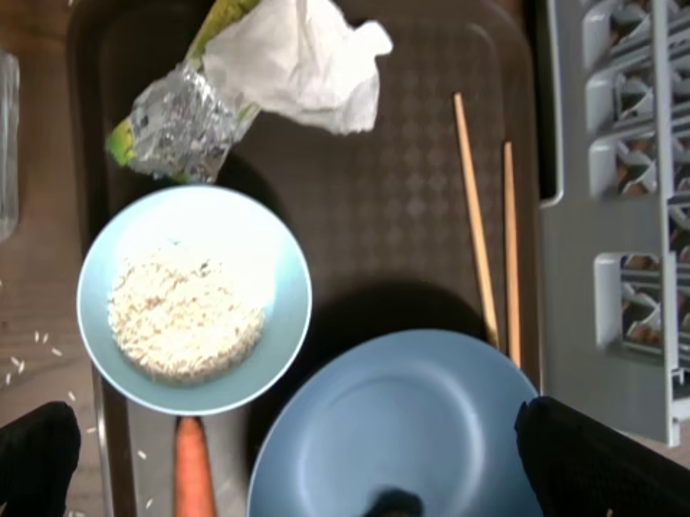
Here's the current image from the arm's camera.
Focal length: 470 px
Operator: I want to know how far the light-blue cup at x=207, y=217 is from the camera.
A: 99 cm B: 26 cm C: 51 cm D: 192 cm
Robot: B: 26 cm
Operator: Is the light-blue cup to the gripper's left or to its right?
A: right B: left
Robot: B: left
